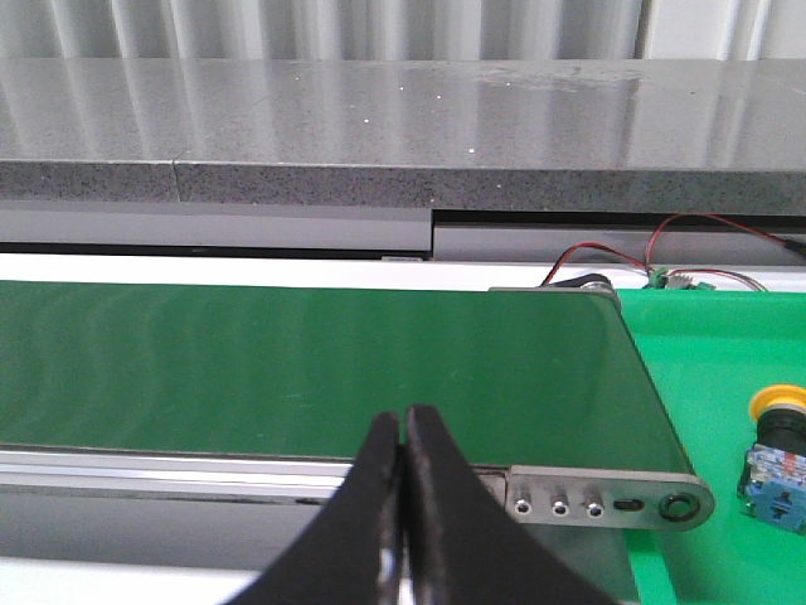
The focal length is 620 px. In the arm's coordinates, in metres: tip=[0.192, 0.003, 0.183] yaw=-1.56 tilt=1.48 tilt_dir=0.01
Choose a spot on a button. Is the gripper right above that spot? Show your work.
Button: pixel (776, 456)
Spot straight below the gripper: below the picture
Gap right in the picture ≈ 0.182 m
Gap up in the picture ≈ 0.152 m
Picture right, in the arm's axes = (cos(yaw), sin(yaw)) = (cos(-1.56), sin(-1.56)) = (0.011, -1.000)
Picture up, in the arm's axes = (-sin(yaw), cos(yaw)) = (1.000, 0.011)
Move = gap right × picture right + gap up × picture up = 0.182 × (0.011, -1.000) + 0.152 × (1.000, 0.011) = (0.154, -0.180) m
Target = tip + move = (0.192, 0.003) + (0.154, -0.180) = (0.346, -0.177) m
Length of the move = √(0.154² + (-0.180)²) = 0.237 m
Lined up (within 0.02 m)? 0.237 ≥ 0.02, so no
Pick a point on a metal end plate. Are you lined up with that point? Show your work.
Metal end plate: pixel (605, 498)
Spot straight below the gripper: below the picture
Gap right in the picture ≈ 0.078 m
Gap up in the picture ≈ 0.098 m
Picture right, in the arm's axes = (cos(yaw), sin(yaw)) = (cos(-1.56), sin(-1.56)) = (0.011, -1.000)
Picture up, in the arm's axes = (-sin(yaw), cos(yaw)) = (1.000, 0.011)
Move = gap right × picture right + gap up × picture up = 0.078 × (0.011, -1.000) + 0.098 × (1.000, 0.011) = (0.099, -0.077) m
Target = tip + move = (0.192, 0.003) + (0.099, -0.077) = (0.291, -0.074) m
Length of the move = √(0.099² + (-0.077)²) = 0.125 m
Lined up (within 0.02 m)? 0.125 ≥ 0.02, so no
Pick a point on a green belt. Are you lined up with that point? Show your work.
Green belt: pixel (315, 366)
Spot straight below the gripper: below the picture
Gap right in the picture ≈ -0.048 m
Gap up in the picture ≈ 0.178 m
Picture right, in the arm's axes = (cos(yaw), sin(yaw)) = (cos(-1.56), sin(-1.56)) = (0.011, -1.000)
Picture up, in the arm's axes = (-sin(yaw), cos(yaw)) = (1.000, 0.011)
Move = gap right × picture right + gap up × picture up = -0.048 × (0.011, -1.000) + 0.178 × (1.000, 0.011) = (0.177, 0.050) m
Target = tip + move = (0.192, 0.003) + (0.177, 0.050) = (0.369, 0.053) m
Length of the move = √(0.177² + 0.050²) = 0.184 m
Lined up (within 0.02 m)? 0.184 ≥ 0.02, so no
